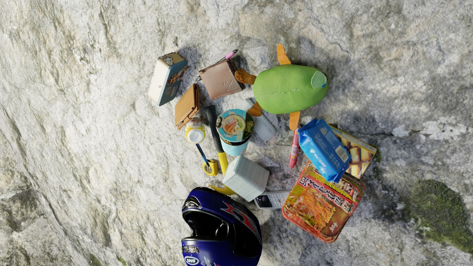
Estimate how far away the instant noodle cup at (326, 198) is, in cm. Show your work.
Endpoints: (346, 173), (310, 234)
Real span ≈ 19.2 cm
Span in pixels = √((346 - 310)² + (234 - 173)²) = 71 px
Focal length ≈ 340 px
Distance from the camera = focal length × real span / span in pixels = 340 × 19.2 / 71 = 91.9 cm
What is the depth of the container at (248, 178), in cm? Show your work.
Endpoints: (227, 166), (264, 190)
Real span ≈ 13.6 cm
Span in pixels = √((264 - 227)² + (190 - 166)²) = 44 px
Distance from the camera = focal length × real span / span in pixels = 340 × 13.6 / 44 = 105.1 cm
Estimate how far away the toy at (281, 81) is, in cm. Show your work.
Endpoints: (235, 72), (299, 115)
Real span ≈ 19.8 cm
Span in pixels = √((299 - 235)² + (115 - 72)²) = 77 px
Distance from the camera = focal length × real span / span in pixels = 340 × 19.8 / 77 = 87.4 cm
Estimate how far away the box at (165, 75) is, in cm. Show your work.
Endpoints: (176, 53), (157, 105)
Real span ≈ 18.0 cm
Span in pixels = √((176 - 157)² + (105 - 53)²) = 55 px
Distance from the camera = focal length × real span / span in pixels = 340 × 18.0 / 55 = 111.3 cm
